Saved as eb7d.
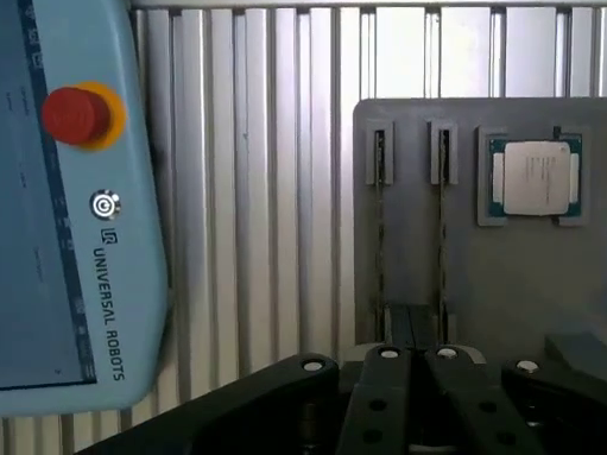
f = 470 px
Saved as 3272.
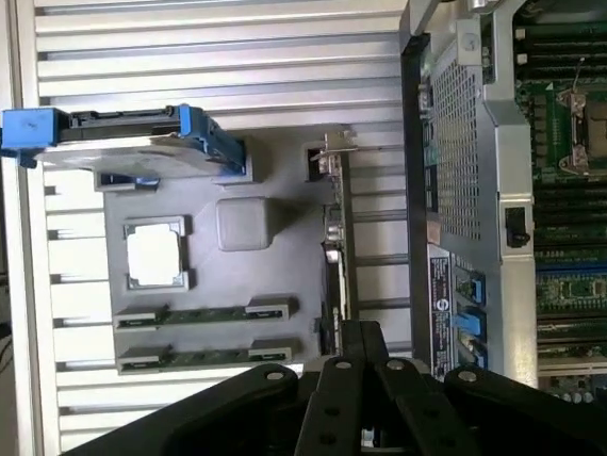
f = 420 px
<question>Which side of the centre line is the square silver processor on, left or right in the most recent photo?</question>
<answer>Left.</answer>
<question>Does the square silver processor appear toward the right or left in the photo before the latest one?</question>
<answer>Right.</answer>
